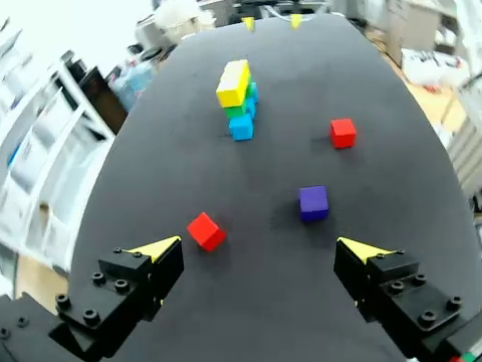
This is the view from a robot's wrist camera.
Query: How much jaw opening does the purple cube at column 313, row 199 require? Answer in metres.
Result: About 0.031 metres.
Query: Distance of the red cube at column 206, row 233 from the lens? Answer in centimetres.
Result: About 23.1 centimetres.
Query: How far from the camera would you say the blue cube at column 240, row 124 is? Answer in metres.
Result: About 0.323 metres.
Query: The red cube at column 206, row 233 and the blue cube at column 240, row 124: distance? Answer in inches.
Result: About 6.8 inches.
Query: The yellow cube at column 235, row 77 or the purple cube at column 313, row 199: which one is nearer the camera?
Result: The purple cube.
